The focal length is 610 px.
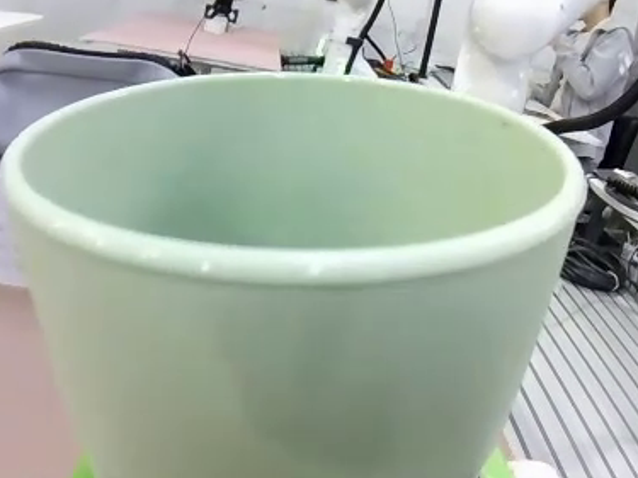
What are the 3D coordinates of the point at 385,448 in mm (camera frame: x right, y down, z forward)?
(8, 24, 67)

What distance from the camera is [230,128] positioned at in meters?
0.12

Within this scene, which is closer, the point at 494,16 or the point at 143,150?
the point at 143,150

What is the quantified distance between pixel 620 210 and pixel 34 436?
1.00m

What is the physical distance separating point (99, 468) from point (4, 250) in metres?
0.28

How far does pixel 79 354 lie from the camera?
6.5 centimetres

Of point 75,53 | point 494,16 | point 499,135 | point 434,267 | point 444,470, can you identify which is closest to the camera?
point 434,267

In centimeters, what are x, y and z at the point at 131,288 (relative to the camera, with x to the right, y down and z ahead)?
(-1.7, 0.5, 5.5)

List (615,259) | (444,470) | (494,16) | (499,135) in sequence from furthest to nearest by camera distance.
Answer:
1. (615,259)
2. (494,16)
3. (499,135)
4. (444,470)

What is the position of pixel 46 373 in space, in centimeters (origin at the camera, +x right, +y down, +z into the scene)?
(-12.9, 6.4, 26.8)

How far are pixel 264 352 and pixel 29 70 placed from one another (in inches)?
18.74

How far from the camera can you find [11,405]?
0.792 ft

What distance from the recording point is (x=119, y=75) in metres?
0.46

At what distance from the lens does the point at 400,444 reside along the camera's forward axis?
0.07m

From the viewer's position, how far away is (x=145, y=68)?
0.46 metres

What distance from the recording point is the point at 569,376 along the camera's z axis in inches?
25.52

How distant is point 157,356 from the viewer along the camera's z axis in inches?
2.31

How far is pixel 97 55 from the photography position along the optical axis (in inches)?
18.23

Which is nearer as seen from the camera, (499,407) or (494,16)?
(499,407)

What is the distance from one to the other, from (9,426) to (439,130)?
0.22 meters

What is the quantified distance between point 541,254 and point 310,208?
67mm

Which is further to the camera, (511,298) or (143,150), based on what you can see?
(143,150)

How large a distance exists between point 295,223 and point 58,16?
12.237ft
